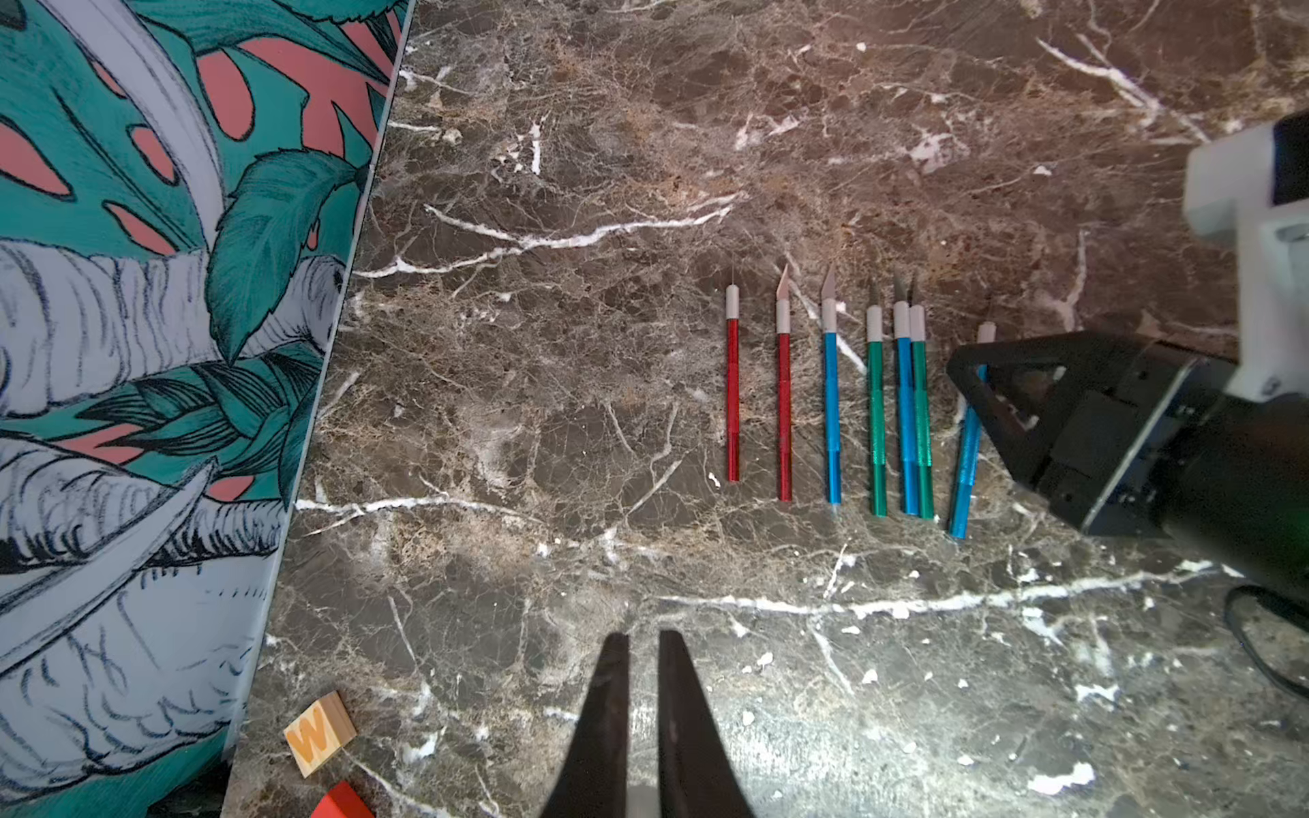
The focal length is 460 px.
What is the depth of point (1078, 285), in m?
0.263
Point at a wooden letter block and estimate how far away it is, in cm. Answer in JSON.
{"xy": [320, 731], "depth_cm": 27.6}
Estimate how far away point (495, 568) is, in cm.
29.2
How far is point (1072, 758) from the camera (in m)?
0.227
